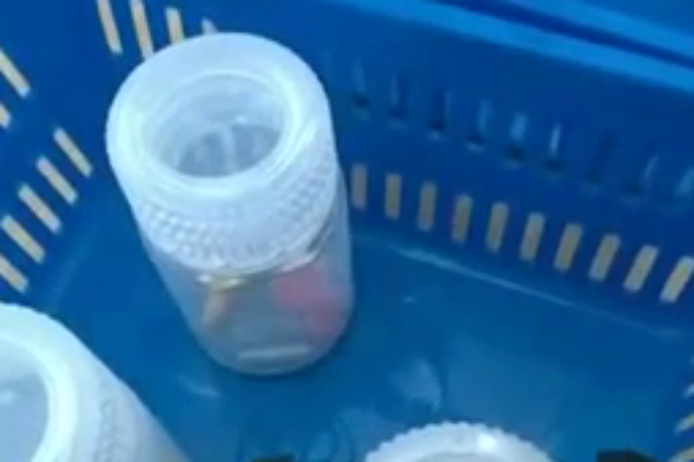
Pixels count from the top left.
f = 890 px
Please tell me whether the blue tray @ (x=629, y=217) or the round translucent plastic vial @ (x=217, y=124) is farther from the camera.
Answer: The blue tray
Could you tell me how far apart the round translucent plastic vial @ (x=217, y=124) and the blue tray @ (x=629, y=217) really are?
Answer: 7.5 cm
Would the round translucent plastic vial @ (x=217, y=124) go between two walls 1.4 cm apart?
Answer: No
